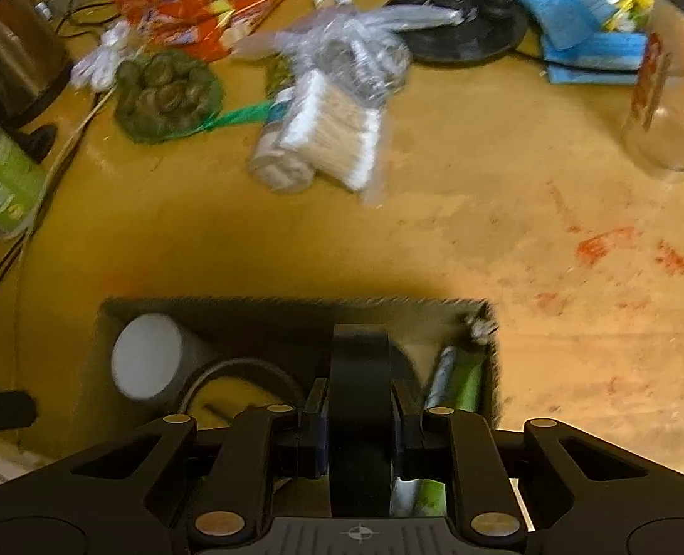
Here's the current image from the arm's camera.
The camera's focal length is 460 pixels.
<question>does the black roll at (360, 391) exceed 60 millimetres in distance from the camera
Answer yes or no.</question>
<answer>yes</answer>
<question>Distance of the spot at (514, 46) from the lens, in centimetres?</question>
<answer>36.9 centimetres or so.</answer>
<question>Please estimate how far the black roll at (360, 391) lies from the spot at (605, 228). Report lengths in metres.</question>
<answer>Looks like 0.265 metres.</answer>
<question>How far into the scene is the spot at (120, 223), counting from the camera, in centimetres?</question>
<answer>I'd say 40.3 centimetres.</answer>
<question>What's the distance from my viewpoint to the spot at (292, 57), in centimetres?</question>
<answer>Approximately 38.1 centimetres.</answer>
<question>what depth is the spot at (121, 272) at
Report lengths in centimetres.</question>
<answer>The depth is 37.7 centimetres.</answer>
